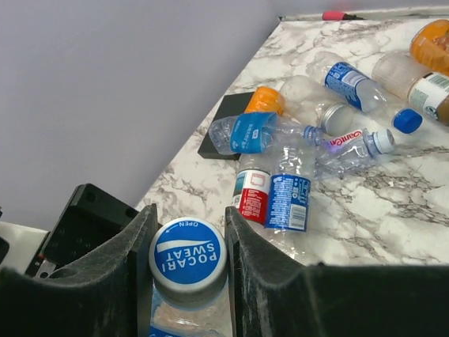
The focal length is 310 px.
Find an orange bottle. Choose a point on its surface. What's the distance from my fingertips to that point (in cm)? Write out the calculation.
Where the fingertips would meet: pixel (195, 213), depth ≈ 14.9 cm
Orange bottle: pixel (434, 47), depth ≈ 42.2 cm
Forward = object depth - fingertip depth = 42.2 - 14.9 = 27.3 cm
Right of the fingertips ≈ 31.9 cm
Down from the fingertips ≈ -19.2 cm
Straight-line distance = √(forward² + right² + down²) = √(27.3² + 31.9² + (-19.2)²) = 46.2 cm
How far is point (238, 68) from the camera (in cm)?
82.9
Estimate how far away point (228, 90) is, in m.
0.77
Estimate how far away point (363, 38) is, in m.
0.59
